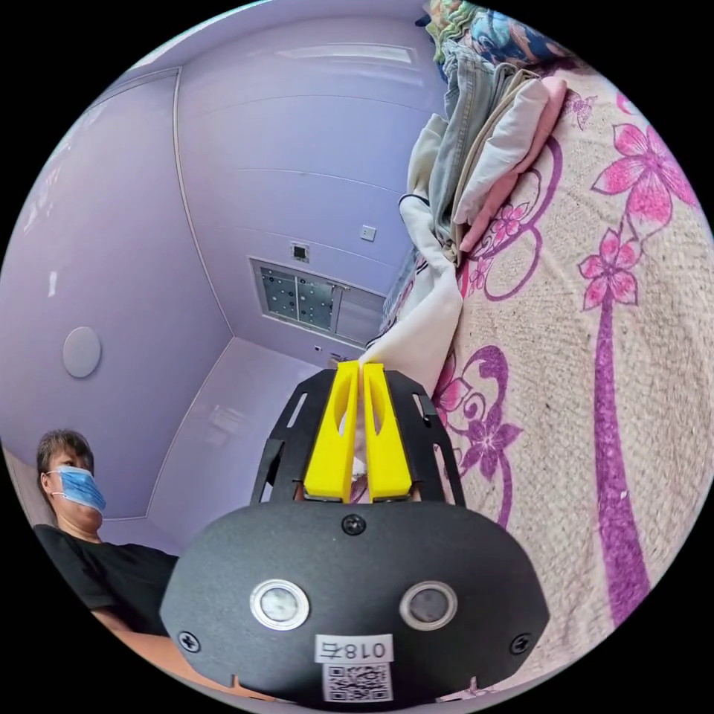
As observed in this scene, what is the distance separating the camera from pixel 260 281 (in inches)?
87.36

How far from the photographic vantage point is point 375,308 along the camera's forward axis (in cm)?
209.4

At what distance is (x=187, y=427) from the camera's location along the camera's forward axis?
269.6 centimetres

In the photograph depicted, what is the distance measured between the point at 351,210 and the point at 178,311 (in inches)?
90.79

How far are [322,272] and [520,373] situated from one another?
2.025m

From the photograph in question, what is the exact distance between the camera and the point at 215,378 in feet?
10.259

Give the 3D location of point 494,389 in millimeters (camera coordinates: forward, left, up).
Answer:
(179, -135, -24)

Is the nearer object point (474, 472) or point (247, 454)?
point (474, 472)

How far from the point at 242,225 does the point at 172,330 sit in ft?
5.073

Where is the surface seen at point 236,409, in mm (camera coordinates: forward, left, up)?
(2979, 1897, -705)

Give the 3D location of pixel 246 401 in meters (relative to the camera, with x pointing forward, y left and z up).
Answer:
(3.062, 1.743, -0.579)

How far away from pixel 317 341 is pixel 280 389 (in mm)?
1052

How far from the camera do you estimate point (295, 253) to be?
1.785m

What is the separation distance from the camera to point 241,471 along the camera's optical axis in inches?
101.93

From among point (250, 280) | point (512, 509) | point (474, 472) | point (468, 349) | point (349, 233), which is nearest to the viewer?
point (512, 509)

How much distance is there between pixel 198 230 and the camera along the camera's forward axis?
1.689 m

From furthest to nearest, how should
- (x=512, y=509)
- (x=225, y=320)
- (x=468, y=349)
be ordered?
(x=225, y=320) → (x=468, y=349) → (x=512, y=509)

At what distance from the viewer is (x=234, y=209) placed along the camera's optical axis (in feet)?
4.773

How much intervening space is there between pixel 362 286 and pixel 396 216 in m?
0.742

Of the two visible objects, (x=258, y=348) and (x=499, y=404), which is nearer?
(x=499, y=404)

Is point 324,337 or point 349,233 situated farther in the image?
point 324,337

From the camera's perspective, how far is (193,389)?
2771mm

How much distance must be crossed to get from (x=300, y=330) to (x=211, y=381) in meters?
1.882
